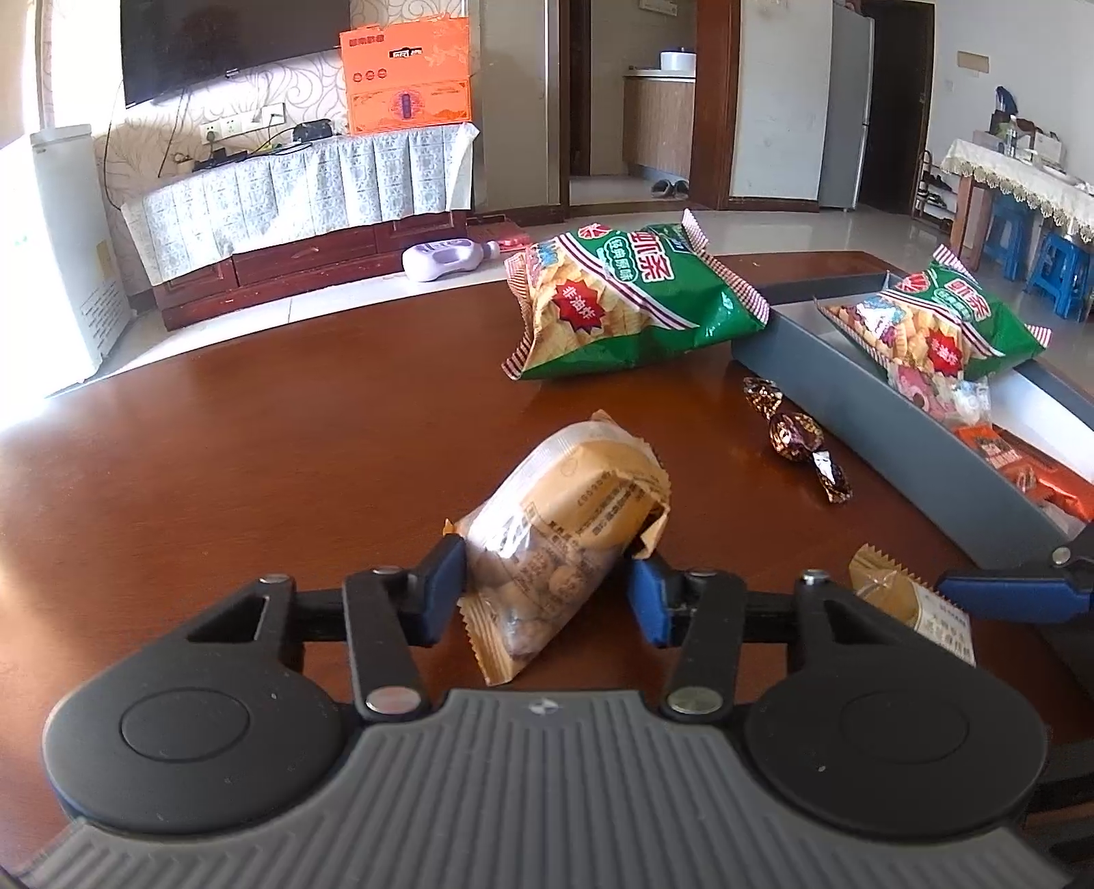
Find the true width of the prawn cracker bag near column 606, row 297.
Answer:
About 71 millimetres.
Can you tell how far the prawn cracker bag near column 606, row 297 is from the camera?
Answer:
About 243 millimetres.
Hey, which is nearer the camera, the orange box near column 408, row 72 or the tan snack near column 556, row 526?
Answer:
The tan snack.
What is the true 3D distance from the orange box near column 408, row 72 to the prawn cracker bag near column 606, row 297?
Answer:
About 1563 millimetres.
